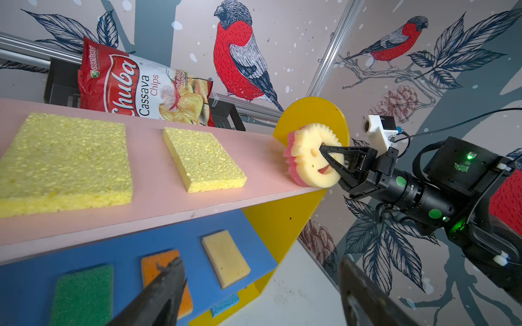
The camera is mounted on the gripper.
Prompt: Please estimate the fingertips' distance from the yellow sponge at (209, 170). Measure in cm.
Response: ~14.6 cm

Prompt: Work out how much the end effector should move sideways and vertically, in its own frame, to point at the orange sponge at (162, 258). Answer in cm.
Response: left by 19.4 cm and down by 24.7 cm

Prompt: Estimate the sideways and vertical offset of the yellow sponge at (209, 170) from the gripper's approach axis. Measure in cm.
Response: left by 5.8 cm and down by 2.3 cm

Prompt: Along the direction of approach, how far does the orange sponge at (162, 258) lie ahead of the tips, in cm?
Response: ~18.8 cm

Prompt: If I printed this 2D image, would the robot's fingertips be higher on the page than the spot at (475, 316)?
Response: yes

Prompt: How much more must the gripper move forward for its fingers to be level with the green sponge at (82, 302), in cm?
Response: ~9.8 cm

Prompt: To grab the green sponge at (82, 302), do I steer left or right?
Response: left

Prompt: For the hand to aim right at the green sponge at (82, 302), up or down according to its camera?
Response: down

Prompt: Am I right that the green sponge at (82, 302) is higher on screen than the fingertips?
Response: no

